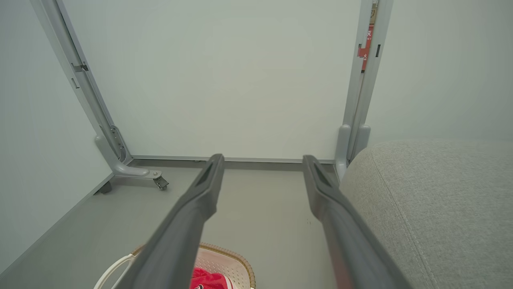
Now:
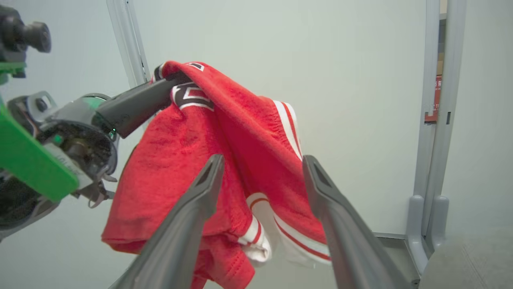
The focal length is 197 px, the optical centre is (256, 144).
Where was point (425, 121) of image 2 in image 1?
[358, 54]
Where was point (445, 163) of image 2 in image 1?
[370, 95]
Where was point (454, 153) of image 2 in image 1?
[379, 86]
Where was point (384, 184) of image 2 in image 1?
[320, 116]
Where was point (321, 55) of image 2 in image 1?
out of view
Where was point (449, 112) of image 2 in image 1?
[379, 45]
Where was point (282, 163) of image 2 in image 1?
moved
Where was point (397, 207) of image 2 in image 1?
[329, 136]
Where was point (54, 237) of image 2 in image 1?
out of view
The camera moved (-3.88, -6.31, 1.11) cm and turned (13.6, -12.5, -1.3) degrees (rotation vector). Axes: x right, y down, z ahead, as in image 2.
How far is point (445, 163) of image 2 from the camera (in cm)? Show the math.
Same point in image 1: (370, 95)
Lens distortion: too large to triangulate
Depth by eye ≈ 55.7 cm
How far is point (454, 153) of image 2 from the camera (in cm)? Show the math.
Same point in image 1: (379, 86)
Lens distortion: too large to triangulate
Depth by eye ≈ 54.1 cm
